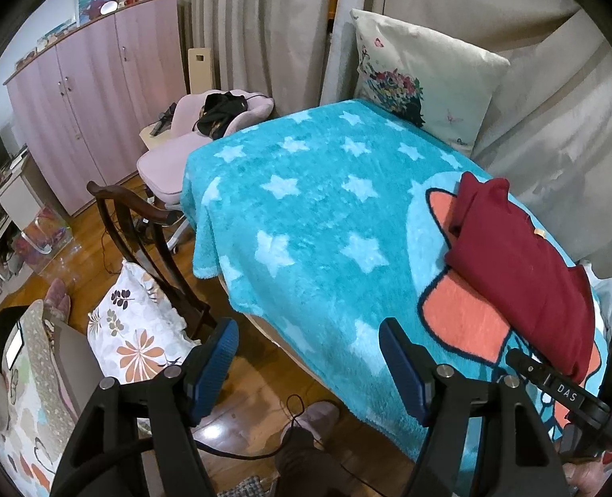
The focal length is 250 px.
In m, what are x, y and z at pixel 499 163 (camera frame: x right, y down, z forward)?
(0.463, -0.209, 0.430)

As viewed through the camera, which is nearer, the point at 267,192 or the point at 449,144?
the point at 267,192

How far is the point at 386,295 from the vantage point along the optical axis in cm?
25.2

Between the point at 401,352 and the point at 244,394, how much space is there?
0.897 metres

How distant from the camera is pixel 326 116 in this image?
1.506 ft

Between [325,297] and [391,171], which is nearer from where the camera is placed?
[325,297]

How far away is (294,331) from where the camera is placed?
0.951 feet

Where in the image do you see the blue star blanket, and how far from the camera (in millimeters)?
(310, 210), 314 millimeters

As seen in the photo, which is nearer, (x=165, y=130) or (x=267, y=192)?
(x=267, y=192)

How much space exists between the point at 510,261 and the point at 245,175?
0.397m

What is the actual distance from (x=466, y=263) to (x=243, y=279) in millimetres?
293

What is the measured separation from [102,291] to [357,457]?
54.55 inches

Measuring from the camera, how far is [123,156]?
4.149 feet

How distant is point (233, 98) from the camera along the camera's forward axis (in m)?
0.940

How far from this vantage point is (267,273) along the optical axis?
0.937 feet

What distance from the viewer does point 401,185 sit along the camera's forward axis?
1.182 ft

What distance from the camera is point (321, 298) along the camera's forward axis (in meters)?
0.249

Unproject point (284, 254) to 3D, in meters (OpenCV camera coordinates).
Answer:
(-0.024, 0.006, 0.275)
